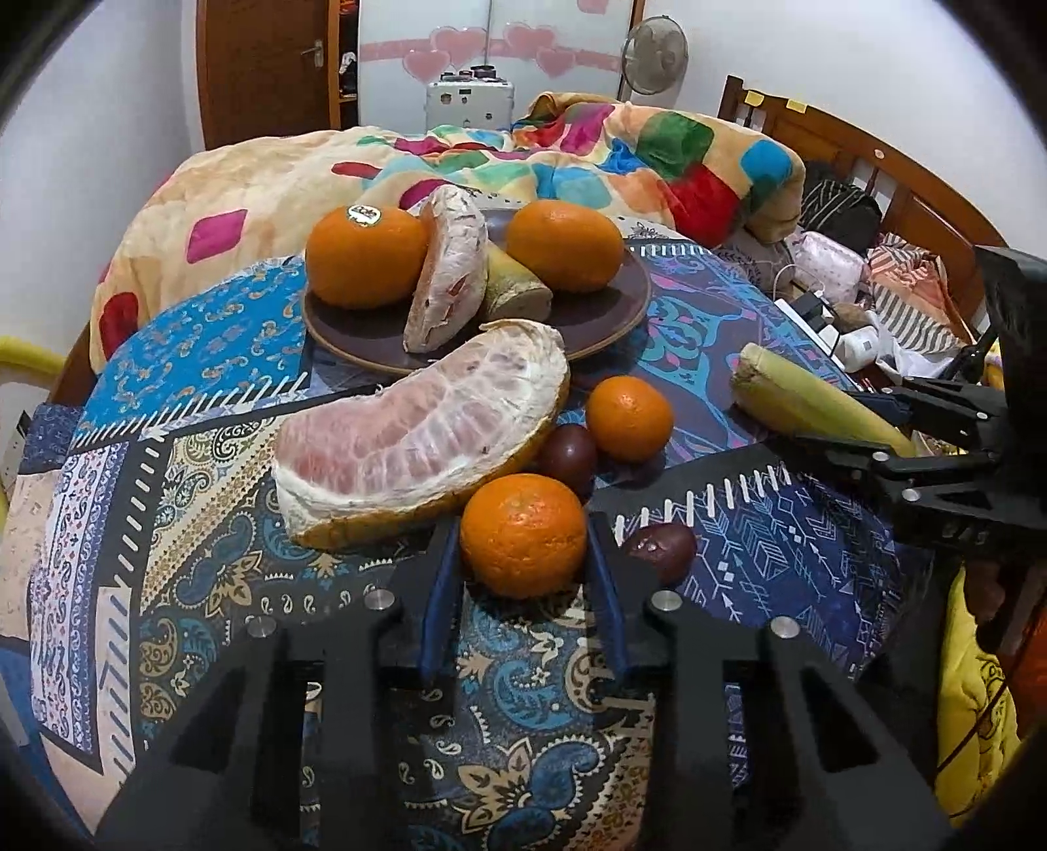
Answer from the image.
- What's the depth of the large pomelo wedge in this frame?
- 4.7 inches
- Which is the more faraway one, the orange or the colourful blanket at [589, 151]?
- the colourful blanket
- Report the point-to-point distance between the orange at [524, 534] and the large pomelo wedge at [419, 446].
- 1.7 inches
- The orange: how wide?
- 1.4 inches
